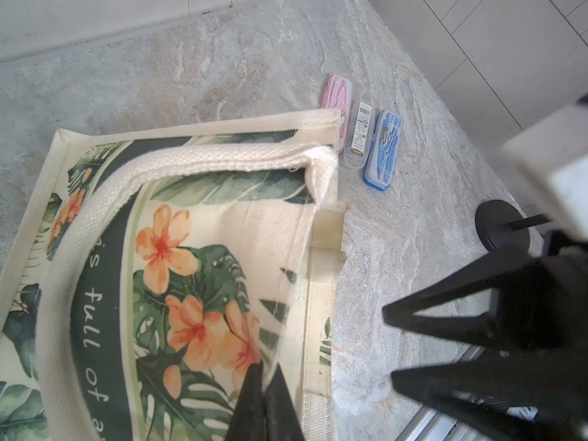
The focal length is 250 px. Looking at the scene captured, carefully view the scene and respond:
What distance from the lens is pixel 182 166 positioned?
124 millimetres

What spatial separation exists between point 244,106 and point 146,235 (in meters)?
0.33

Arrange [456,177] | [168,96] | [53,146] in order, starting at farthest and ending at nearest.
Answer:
[456,177]
[168,96]
[53,146]

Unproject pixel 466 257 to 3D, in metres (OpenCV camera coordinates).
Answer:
(0.311, 0.064, 0.485)

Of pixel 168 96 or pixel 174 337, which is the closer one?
pixel 174 337

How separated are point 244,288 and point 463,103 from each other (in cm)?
71.1

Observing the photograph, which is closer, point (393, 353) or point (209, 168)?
point (209, 168)

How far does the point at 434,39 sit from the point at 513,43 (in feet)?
0.48

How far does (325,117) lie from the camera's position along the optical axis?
0.473 ft

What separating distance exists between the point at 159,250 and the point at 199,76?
364mm

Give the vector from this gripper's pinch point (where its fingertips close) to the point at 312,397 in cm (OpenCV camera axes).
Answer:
(2.9, 12.2, 16.6)

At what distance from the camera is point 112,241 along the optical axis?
13.7 cm

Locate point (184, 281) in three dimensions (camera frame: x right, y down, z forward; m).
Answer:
(-0.057, 0.030, 0.122)

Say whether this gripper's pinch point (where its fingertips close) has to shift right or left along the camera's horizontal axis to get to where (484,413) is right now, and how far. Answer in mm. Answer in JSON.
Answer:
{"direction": "right", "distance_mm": 103}

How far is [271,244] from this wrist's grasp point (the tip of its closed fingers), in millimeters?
44

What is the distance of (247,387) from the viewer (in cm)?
7.6

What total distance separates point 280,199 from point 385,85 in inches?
21.09

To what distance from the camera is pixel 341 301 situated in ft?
1.23

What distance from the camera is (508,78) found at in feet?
1.92

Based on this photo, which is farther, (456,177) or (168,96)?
(456,177)

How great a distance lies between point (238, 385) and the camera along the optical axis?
0.314 ft

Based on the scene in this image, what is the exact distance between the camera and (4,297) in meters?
0.23

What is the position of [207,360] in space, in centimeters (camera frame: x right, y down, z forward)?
(-3.9, 5.8, 10.4)

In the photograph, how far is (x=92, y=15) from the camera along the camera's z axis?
1.172 feet

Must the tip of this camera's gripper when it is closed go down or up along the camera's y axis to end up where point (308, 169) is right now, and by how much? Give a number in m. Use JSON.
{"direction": "up", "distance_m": 0.072}

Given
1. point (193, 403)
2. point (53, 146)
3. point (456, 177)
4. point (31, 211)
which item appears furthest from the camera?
point (456, 177)

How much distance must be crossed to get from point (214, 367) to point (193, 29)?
50.2 centimetres
